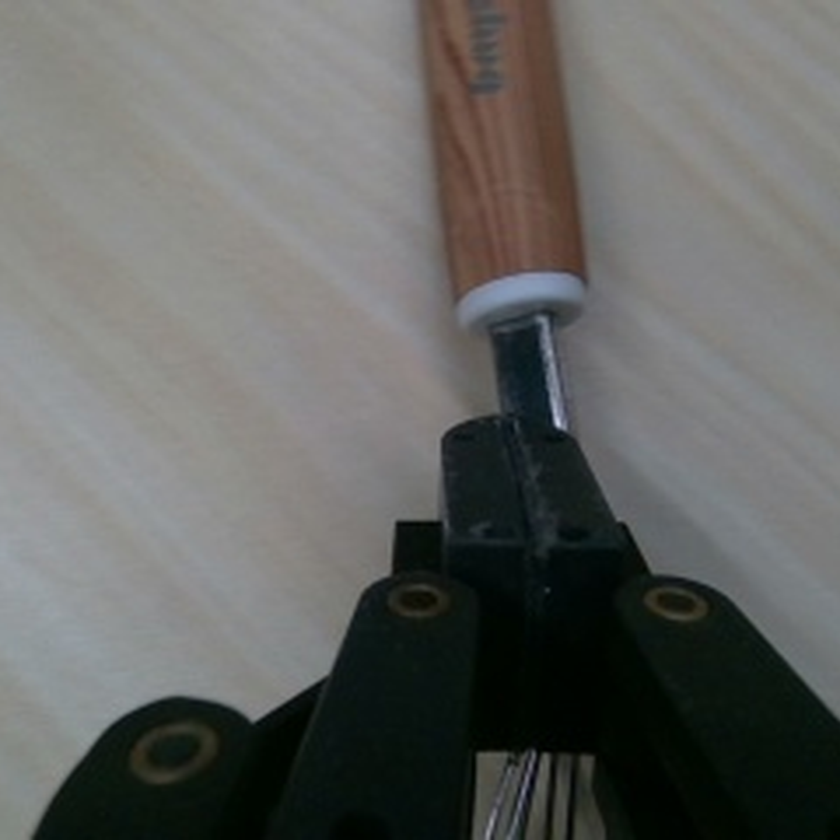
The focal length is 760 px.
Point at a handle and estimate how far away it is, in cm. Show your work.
Position in the image: (502, 138)
Edges: (439, 168), (568, 152)
Size in pixels = sqrt((568 - 439)^2 + (168 - 152)^2) = 130 px
Real size: about 2.2 cm
Depth = focal length * real size / size in pixels = 760 * 2.2 / 130 = 12.9 cm
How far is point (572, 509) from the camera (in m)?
0.08
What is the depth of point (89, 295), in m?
0.13
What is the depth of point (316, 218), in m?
0.14
